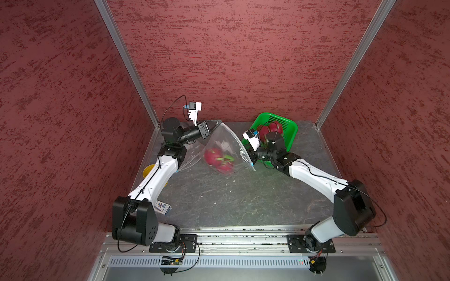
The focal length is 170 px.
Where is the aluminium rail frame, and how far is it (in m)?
(264, 246), 0.754 m
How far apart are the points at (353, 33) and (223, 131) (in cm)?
78.1
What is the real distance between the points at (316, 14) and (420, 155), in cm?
69.2
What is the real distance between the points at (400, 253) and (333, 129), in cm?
67.3
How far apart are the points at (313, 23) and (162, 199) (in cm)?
112.5
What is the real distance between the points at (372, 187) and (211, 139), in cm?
79.6
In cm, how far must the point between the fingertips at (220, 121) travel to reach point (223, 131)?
4.6
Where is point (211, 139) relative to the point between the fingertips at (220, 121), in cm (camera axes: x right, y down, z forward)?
-4.9, 7.4, 7.3
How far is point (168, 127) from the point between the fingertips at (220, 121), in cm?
21.4
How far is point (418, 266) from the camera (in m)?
0.61
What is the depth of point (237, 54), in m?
0.88
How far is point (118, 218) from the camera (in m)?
0.42
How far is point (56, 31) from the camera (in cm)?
54.6
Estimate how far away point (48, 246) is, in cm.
52.6
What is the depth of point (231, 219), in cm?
82.7
